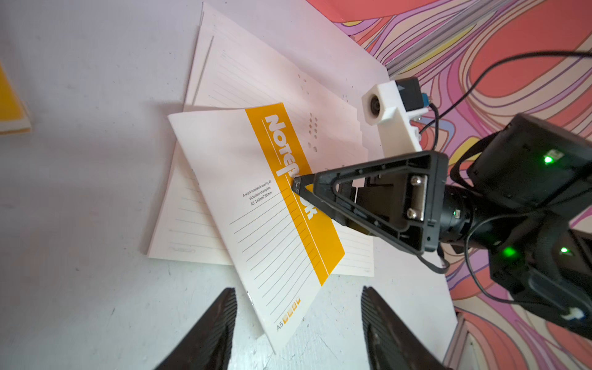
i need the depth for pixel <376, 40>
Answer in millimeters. 588 mm
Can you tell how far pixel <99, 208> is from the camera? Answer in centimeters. 13.5 cm
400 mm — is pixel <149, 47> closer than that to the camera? yes
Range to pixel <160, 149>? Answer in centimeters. 16.7 cm
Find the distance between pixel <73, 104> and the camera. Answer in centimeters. 13.8 cm
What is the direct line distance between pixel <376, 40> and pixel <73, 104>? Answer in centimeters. 67.1 cm
